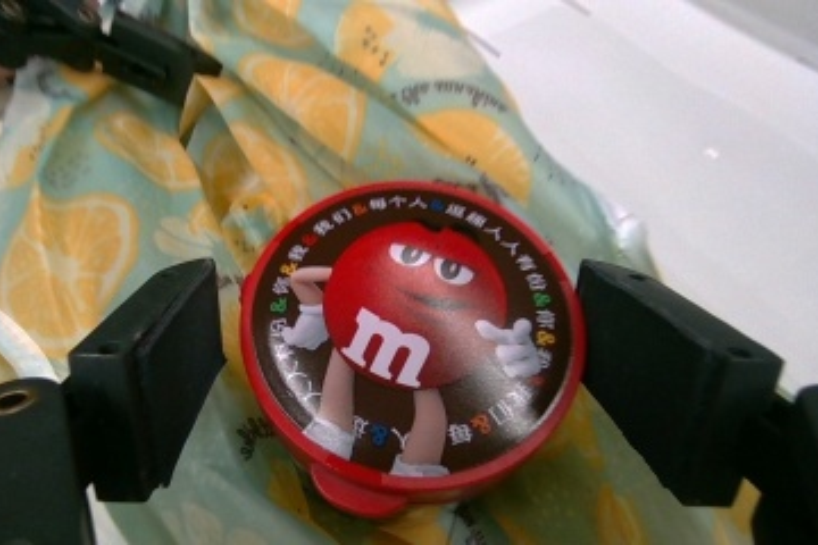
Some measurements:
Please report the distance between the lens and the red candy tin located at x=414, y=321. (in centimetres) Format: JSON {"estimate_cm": 8.2}
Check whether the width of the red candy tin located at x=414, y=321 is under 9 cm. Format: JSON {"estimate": true}
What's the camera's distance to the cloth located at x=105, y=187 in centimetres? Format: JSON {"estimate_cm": 14.0}
